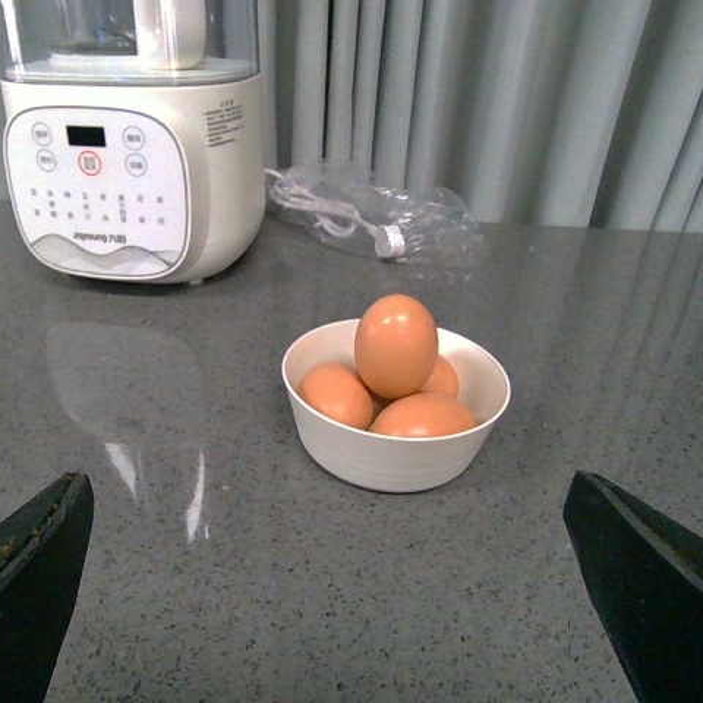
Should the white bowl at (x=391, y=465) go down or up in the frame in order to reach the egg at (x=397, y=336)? up
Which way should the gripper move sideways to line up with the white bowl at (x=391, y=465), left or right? right
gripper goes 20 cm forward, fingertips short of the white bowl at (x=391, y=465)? no
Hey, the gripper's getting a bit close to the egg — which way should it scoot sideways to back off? left
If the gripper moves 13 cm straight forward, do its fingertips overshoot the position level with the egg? no
